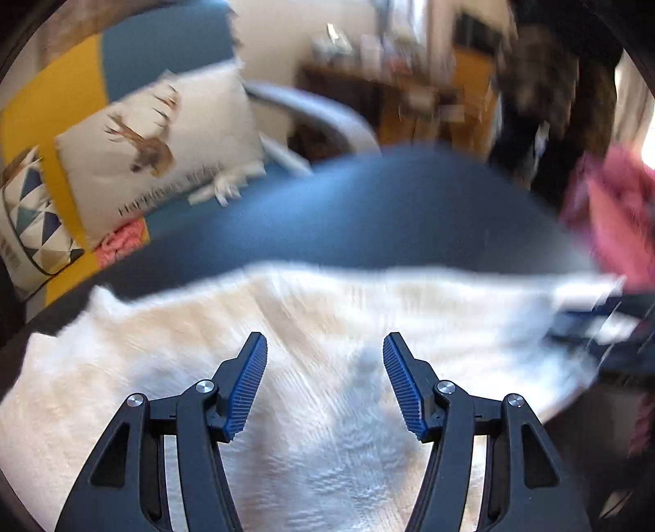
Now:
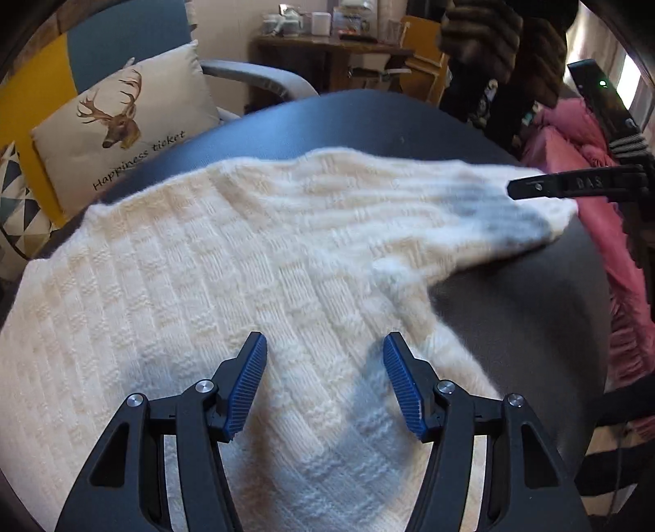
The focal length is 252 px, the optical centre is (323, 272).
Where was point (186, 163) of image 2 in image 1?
[239, 252]
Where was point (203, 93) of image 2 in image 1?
[247, 125]
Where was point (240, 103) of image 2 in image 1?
[282, 129]
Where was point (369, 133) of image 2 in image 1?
[461, 234]
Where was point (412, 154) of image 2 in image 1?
[506, 270]
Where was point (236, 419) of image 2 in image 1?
on the gripper
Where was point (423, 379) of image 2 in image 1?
on the gripper
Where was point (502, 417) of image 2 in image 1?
on the gripper
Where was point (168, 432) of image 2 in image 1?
on the gripper
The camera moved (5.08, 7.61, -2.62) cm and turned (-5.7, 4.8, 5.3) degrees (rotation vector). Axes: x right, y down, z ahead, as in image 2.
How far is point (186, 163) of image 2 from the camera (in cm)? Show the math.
Same point in image 1: (239, 252)
Lens distortion: too large to triangulate
Depth by eye ≈ 19.1 cm
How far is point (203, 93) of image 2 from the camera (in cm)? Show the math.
Same point in image 1: (247, 125)
Lens distortion: too large to triangulate
Depth by eye ≈ 43.5 cm
